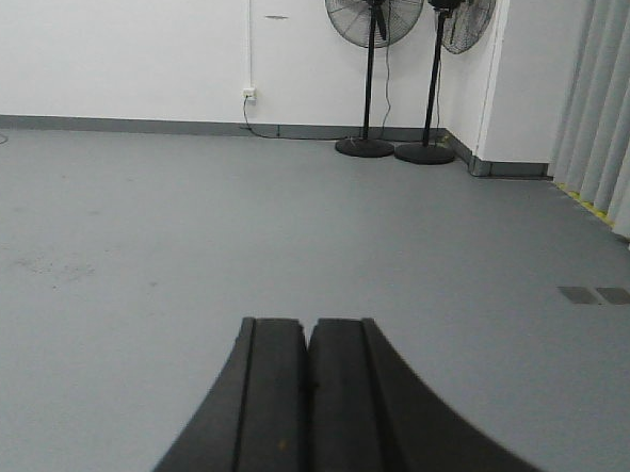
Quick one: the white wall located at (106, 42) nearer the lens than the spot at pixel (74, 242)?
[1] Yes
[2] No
2

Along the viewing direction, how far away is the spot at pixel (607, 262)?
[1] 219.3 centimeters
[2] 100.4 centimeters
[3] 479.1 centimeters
1

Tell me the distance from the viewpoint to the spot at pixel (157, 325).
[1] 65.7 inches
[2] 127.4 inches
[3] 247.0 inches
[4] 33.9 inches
1

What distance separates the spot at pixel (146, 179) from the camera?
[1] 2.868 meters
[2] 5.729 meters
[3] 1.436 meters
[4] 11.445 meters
1

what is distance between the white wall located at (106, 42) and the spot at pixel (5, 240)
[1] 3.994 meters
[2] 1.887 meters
2

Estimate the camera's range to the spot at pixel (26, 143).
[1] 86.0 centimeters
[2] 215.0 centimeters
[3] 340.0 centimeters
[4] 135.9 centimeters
3

